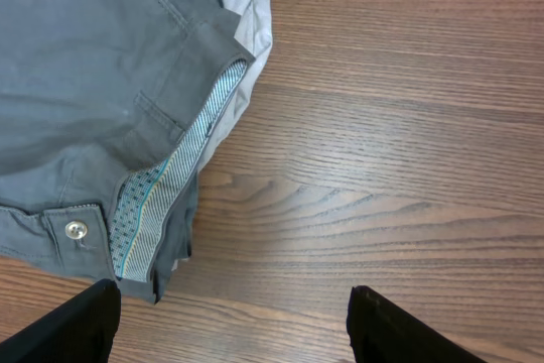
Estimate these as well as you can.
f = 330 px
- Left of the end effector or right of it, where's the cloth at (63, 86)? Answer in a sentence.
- Aligning the TCP with the cloth at (63, 86) requires a shift to the left.
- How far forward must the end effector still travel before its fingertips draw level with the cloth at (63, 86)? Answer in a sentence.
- Projected onto the approach axis, the distance from the fingertips to the cloth at (63, 86) comes to 17.5 cm.
